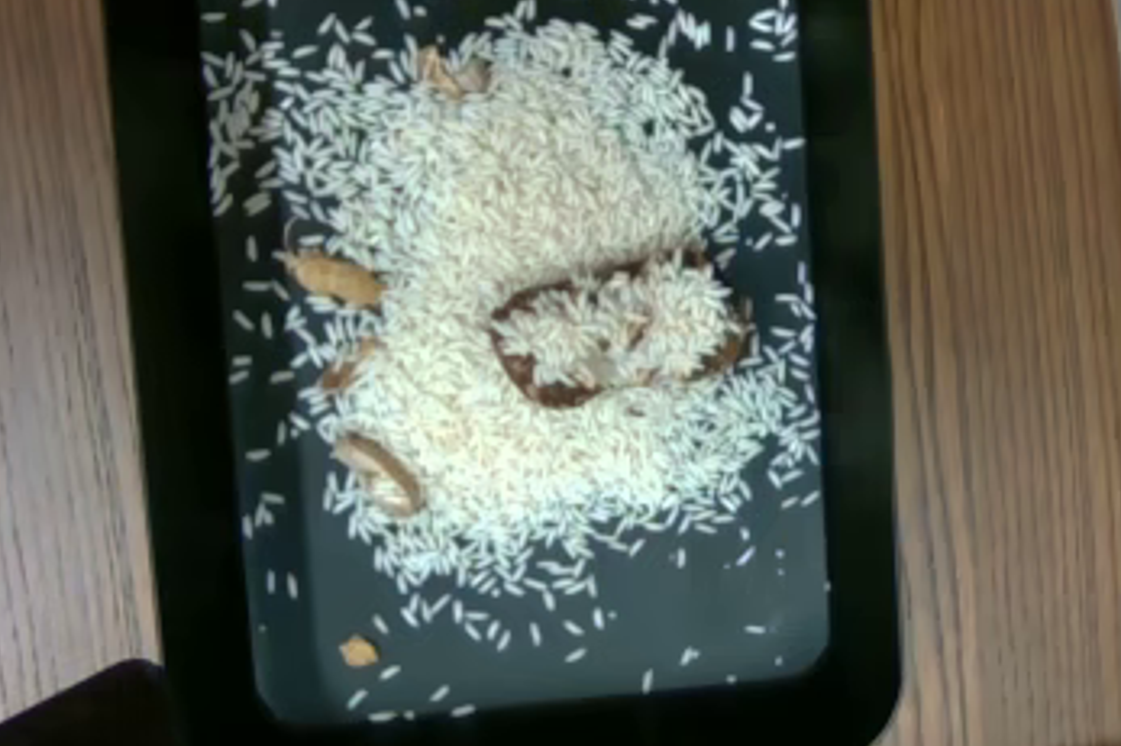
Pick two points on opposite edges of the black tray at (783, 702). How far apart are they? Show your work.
Physical size ≈ 21.0 cm
Edges: (130, 301), (878, 259)
Size in the image = sqrt((878 - 130)^2 + (301 - 259)^2) = 749 px
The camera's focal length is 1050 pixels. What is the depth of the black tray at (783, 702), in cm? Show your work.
Distance from the camera = focal length * physical size / size in the image = 1050 * 21.0 / 749 = 29.4 cm
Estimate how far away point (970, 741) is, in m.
0.323
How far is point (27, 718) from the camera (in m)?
0.078
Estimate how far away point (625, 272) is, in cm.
29.7
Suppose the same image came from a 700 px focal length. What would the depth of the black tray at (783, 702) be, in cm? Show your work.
Distance from the camera = focal length * physical size / size in the image = 700 * 21.0 / 749 = 19.6 cm
